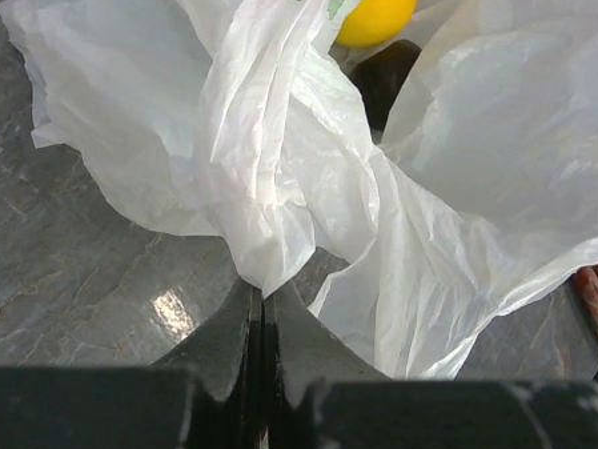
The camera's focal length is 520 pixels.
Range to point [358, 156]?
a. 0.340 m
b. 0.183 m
b. 0.183 m
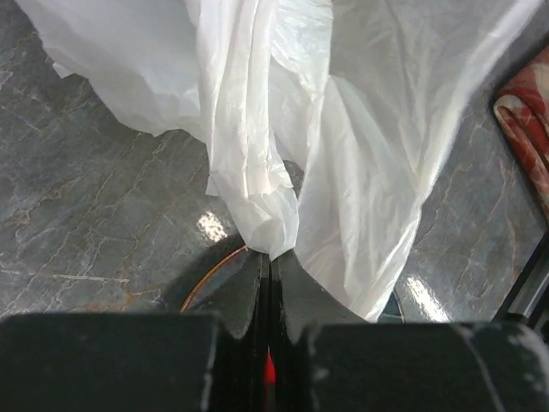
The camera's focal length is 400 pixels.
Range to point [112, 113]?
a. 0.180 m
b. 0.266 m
b. 0.266 m
